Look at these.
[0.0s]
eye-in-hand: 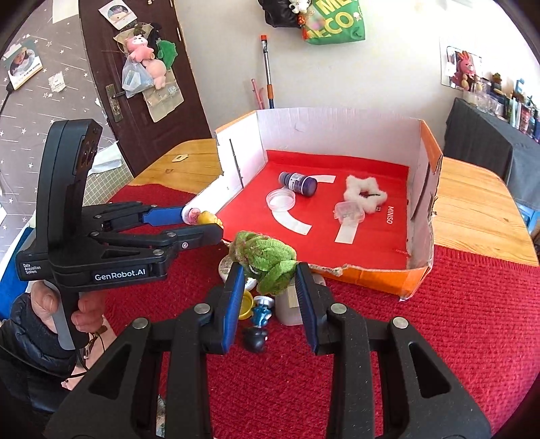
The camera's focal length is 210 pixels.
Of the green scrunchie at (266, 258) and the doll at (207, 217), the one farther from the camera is the doll.
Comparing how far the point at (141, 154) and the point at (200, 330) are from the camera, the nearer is the point at (200, 330).
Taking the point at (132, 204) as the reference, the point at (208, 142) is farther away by 430 millimeters.
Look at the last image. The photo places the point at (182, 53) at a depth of 1174 millimeters.
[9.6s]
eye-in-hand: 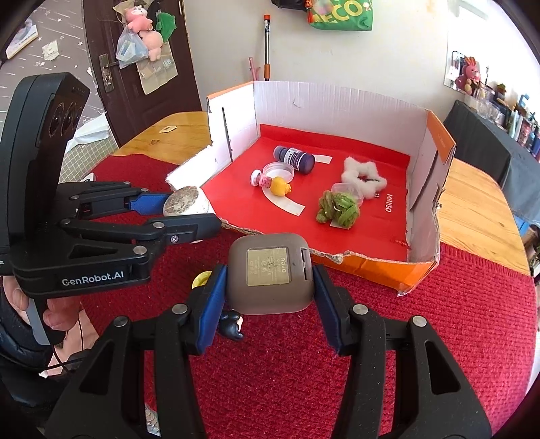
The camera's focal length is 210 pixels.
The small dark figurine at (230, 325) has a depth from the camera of 136 millimeters.
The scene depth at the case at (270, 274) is 108 millimeters.
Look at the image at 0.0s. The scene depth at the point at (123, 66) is 808 millimeters.
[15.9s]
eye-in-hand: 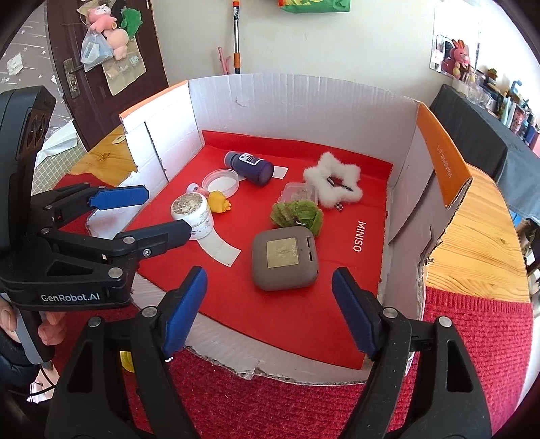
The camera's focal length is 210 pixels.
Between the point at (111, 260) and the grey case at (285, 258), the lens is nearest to the point at (111, 260).
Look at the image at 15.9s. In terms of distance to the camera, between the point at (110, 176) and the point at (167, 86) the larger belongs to the point at (167, 86).
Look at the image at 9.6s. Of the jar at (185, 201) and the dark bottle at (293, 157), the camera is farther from the dark bottle.
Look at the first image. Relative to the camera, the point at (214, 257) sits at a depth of 252 millimeters.
